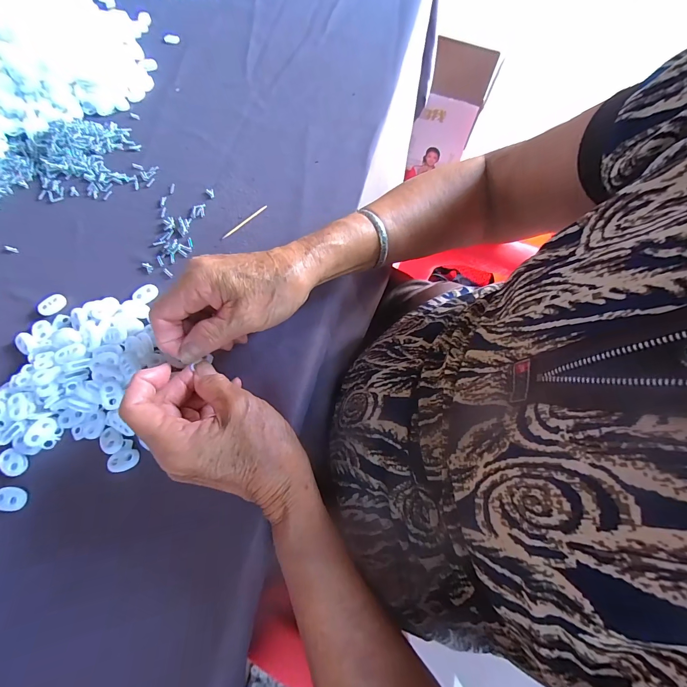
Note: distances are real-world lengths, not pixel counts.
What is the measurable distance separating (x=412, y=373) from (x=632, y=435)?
0.485 ft

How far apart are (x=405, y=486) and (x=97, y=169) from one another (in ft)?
1.485

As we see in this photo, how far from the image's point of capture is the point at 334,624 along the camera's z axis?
188 mm

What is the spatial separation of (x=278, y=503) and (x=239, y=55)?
0.560m

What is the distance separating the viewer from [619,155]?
0.668 feet

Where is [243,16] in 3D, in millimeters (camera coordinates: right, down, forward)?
(-148, -484, 491)

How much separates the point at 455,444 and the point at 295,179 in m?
0.323

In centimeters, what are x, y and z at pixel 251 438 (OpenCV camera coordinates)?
(-5.8, 6.0, 20.8)

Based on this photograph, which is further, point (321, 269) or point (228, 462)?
point (321, 269)

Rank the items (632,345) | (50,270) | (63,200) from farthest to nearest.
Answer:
(63,200)
(50,270)
(632,345)

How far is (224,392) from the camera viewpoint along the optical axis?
0.733 feet

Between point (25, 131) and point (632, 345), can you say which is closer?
point (632, 345)

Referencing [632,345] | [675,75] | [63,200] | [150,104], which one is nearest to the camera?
[632,345]

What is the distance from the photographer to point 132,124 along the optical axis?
1.307ft

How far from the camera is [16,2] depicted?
420 millimetres

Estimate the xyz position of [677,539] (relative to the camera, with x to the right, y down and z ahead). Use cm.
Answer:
(11.0, 6.5, 11.0)

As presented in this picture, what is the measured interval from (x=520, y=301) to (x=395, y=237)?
0.425ft

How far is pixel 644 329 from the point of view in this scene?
0.474 ft

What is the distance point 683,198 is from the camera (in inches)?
6.16

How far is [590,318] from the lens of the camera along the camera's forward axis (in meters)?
0.166

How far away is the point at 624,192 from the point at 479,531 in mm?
197

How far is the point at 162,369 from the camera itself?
0.768ft
